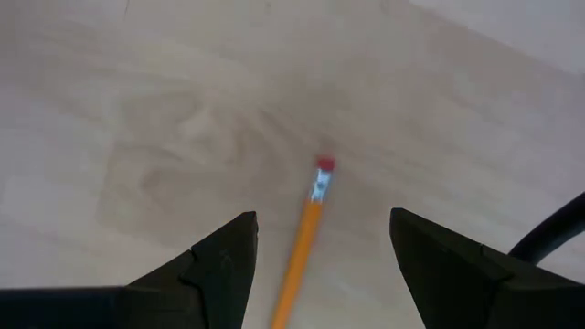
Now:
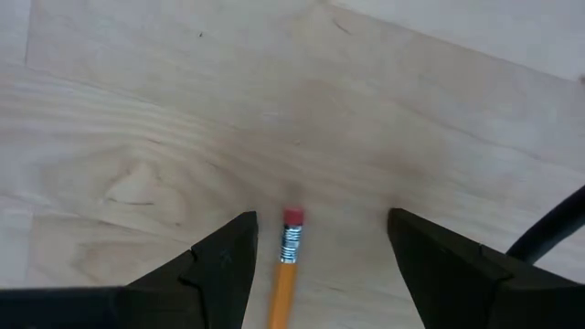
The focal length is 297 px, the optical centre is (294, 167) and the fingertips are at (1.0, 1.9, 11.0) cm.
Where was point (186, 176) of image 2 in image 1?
[240, 121]
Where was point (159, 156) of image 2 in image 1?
[221, 102]
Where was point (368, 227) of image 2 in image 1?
[386, 180]
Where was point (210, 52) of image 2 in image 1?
[273, 22]
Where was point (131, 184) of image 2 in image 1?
[195, 123]
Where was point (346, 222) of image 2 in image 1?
[368, 174]
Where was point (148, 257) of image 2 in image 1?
[202, 185]
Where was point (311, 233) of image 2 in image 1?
[339, 179]
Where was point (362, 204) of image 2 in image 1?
[383, 160]
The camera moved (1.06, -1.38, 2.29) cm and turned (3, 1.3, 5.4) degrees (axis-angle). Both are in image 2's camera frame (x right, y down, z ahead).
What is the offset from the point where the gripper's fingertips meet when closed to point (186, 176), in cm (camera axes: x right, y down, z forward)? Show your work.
Same point in image 1: (240, 121)
Lens distortion: small
Without the rotation = (240, 121) rotated by (-3, -1.3, -5.4) degrees = (230, 142)
Parallax in x = 230 - 186 = 44 px
Pixels from centre = 230 - 294 = -64 px
Depth = (focal length * move right - pixels from centre * move ahead) / parallax = (297 * 1.06 - (-64) * 2.29) / 44 = (314.82 - (-146.56)) / 44 = 461.38 / 44 = 10.5 cm
Right of the camera = (x - centre x) * depth / focal length = (186 - 294) * 10.5 / 297 = -3.8 cm
Down from the camera = (y - centre y) * depth / focal length = (176 - 167) * 10.5 / 297 = 0.3 cm
Offset = (right, down, depth) - fingertips = (-3.8, 0.3, 10.5) - (1.0, 1.9, 11.0) = (-4.8, -1.6, -0.5) cm
Would closing now pinch that exact spot? maybe
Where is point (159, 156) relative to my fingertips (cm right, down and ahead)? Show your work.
Same point in image 1: (221, 102)
Lens distortion: small
Without the rotation = (221, 102) rotated by (-3, -1.3, -5.4) degrees = (209, 125)
Parallax in x = 209 - 159 = 50 px
Pixels from centre = 209 - 294 = -85 px
Depth = (focal length * move right - pixels from centre * move ahead) / parallax = (297 * 1.06 - (-85) * 2.29) / 50 = (314.82 - (-194.65)) / 50 = 509.47 / 50 = 10.2 cm
Right of the camera = (x - centre x) * depth / focal length = (159 - 294) * 10.2 / 297 = -4.6 cm
Down from the camera = (y - centre y) * depth / focal length = (156 - 167) * 10.2 / 297 = -0.4 cm
Offset = (right, down, depth) - fingertips = (-4.6, -0.4, 10.2) - (1.0, 1.9, 11.0) = (-5.6, -2.3, -0.8) cm
Would closing now pinch that exact spot? no
